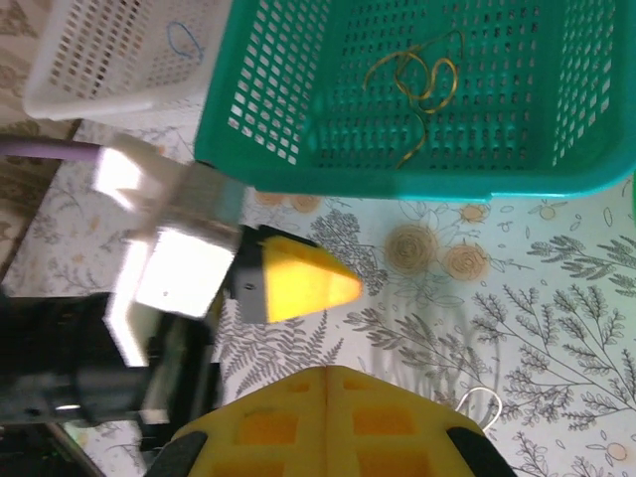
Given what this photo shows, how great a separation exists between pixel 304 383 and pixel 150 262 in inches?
2.69

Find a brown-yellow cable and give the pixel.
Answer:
(417, 79)

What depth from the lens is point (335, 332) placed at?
0.310m

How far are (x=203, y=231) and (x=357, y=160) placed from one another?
238 mm

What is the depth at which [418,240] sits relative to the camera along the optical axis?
0.985ft

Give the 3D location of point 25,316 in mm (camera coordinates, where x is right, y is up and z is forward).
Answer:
(-125, -33, 163)

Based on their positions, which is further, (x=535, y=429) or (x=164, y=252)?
(x=535, y=429)

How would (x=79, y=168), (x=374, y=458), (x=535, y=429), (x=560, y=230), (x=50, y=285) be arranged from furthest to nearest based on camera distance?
(x=79, y=168) > (x=50, y=285) > (x=560, y=230) > (x=535, y=429) > (x=374, y=458)

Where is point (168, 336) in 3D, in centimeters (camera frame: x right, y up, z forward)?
(-6.3, -4.1, 16.1)

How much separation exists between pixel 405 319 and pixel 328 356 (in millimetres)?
69

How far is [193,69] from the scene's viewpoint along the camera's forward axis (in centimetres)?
45.3

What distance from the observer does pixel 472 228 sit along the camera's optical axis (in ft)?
0.937

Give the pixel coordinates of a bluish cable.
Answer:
[184, 40]

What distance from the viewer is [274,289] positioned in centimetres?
22.6

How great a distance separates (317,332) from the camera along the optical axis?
0.316 meters

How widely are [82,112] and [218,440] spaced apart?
0.385 metres

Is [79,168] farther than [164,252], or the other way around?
[79,168]

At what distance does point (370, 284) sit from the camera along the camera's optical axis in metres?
0.308

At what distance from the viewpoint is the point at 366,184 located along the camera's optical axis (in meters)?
0.212
